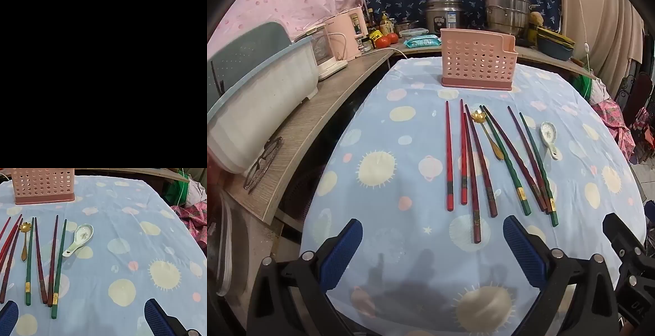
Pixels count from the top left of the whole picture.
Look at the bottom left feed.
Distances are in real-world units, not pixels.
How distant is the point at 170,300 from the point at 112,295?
0.100 metres

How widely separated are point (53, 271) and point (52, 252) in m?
0.045

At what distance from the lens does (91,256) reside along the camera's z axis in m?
0.288

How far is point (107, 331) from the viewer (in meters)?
0.192

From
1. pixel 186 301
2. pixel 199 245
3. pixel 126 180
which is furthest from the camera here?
pixel 199 245

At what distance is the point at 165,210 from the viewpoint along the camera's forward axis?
0.464 meters

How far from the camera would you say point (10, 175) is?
2.149ft

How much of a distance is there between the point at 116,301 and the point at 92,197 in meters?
0.345

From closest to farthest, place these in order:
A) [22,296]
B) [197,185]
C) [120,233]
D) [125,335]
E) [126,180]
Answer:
[125,335] → [22,296] → [120,233] → [126,180] → [197,185]

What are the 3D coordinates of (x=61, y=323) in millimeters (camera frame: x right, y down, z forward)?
(-55, 98, 192)

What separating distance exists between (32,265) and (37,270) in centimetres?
1.6

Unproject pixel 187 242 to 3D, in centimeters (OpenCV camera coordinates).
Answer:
(21.5, -2.7, 35.7)

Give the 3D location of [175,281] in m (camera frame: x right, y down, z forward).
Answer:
(0.137, 0.052, 0.266)

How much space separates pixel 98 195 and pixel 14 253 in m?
0.319

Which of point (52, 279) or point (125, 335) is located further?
point (52, 279)

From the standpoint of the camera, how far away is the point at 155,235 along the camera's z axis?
1.159ft

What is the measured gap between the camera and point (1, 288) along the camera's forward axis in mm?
215

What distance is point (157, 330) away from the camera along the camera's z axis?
0.090 meters

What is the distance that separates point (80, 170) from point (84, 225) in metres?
0.527

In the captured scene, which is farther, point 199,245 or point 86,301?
point 199,245

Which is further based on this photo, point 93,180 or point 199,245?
point 199,245

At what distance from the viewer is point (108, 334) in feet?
0.622

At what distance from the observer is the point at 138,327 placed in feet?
0.657
